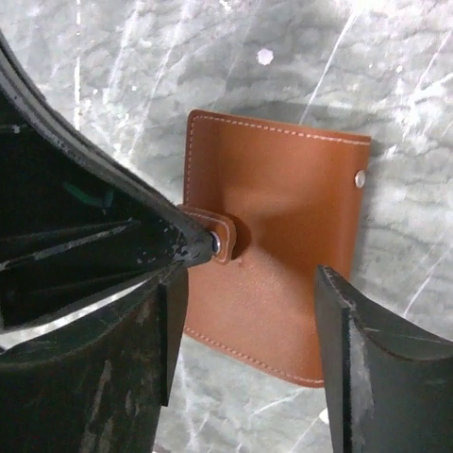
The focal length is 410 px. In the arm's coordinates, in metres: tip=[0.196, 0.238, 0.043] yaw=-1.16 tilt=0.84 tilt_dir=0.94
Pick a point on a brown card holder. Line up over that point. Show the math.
Brown card holder: at (274, 183)
Where the gripper would land: (274, 264)
Gap right in the picture: about 0.000 m
Gap up in the picture: about 0.033 m
Picture right, in the arm's axes = (cos(yaw), sin(yaw)) = (cos(-1.16), sin(-1.16)) = (0.399, -0.917)
Picture up, in the arm's axes = (-sin(yaw), cos(yaw)) = (0.917, 0.399)
Move = gap right * picture right + gap up * picture up = 0.000 * (0.399, -0.917) + 0.033 * (0.917, 0.399) = (0.030, 0.013) m
Goal = tip + move = (0.196, 0.238) + (0.030, 0.013) = (0.226, 0.251) m
Distance to move = sqrt(0.030^2 + 0.013^2) = 0.033 m
Already lined up (within 0.02 m)? 0.033 >= 0.02, so no
